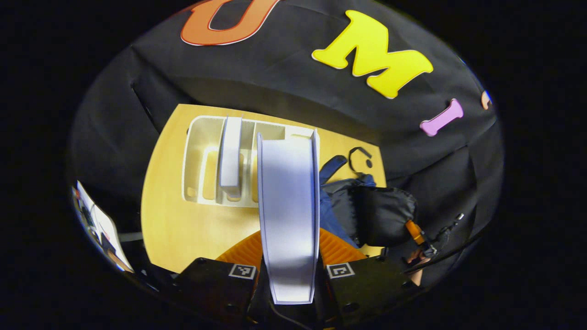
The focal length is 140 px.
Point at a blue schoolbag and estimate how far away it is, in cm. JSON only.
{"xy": [328, 211], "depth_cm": 48.2}
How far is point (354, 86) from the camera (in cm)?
36.7
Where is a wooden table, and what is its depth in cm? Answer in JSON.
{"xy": [183, 228], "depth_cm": 31.8}
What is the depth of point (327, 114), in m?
0.535
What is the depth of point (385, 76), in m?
0.287
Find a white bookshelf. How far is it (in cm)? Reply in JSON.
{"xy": [199, 155], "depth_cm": 40.0}
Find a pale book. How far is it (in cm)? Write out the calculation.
Pixel: (288, 201)
Opposite edges: (259, 218), (319, 217)
Span in the image = √((319 − 259)² + (218 − 217)²) = 60 px
Real span ≈ 4.2 cm
Distance = focal length × real span / span in the image = 140 × 4.2 / 60 = 9.8 cm
